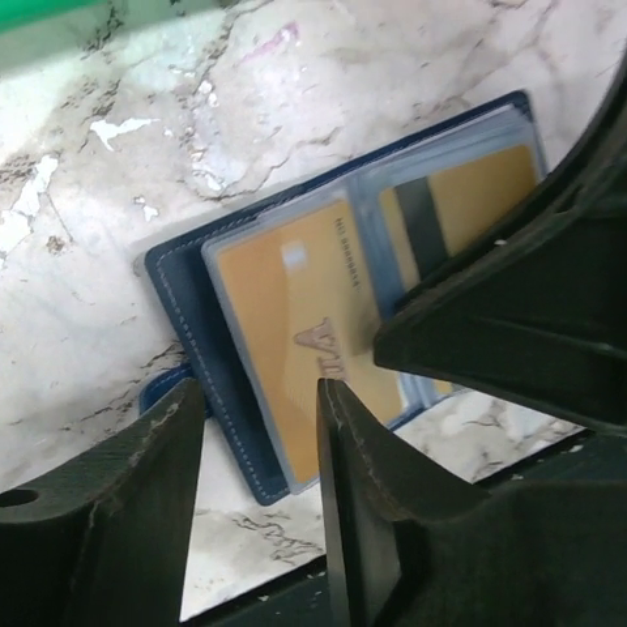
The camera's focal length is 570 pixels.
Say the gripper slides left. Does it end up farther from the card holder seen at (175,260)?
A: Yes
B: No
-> B
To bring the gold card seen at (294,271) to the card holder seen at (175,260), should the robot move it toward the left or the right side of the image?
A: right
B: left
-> B
